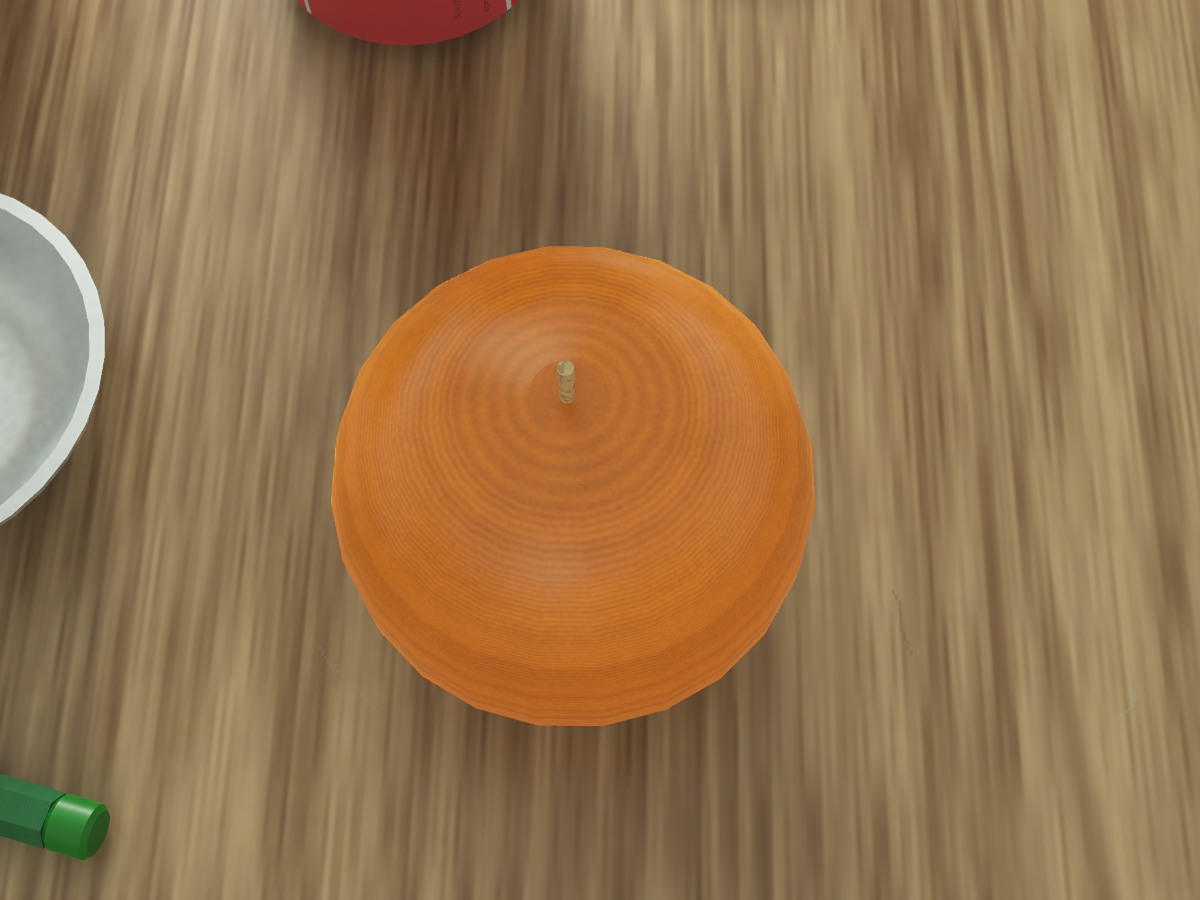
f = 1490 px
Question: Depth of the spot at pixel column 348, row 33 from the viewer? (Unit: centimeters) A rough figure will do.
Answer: 34

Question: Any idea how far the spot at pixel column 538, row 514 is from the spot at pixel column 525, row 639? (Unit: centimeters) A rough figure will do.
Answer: 2

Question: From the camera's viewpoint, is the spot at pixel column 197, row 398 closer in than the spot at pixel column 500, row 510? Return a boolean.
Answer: False

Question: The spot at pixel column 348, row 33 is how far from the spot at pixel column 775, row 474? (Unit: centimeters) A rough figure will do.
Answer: 16

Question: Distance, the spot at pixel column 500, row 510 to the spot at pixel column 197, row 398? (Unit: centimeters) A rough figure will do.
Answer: 11

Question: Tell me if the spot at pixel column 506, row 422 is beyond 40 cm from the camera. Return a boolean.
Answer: False

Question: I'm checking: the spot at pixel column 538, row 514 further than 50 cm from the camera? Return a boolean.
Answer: False

